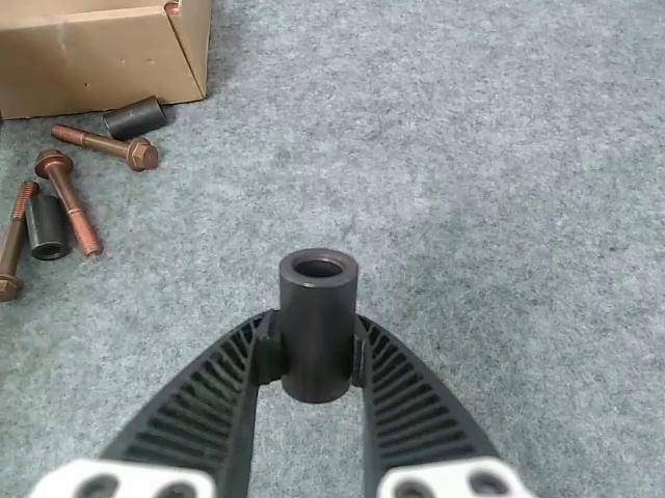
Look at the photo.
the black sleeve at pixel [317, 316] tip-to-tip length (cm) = 4.1
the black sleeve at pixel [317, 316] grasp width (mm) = 20
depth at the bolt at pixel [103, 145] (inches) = 11.3
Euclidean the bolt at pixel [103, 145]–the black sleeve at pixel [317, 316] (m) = 0.236
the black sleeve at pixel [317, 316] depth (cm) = 11.3
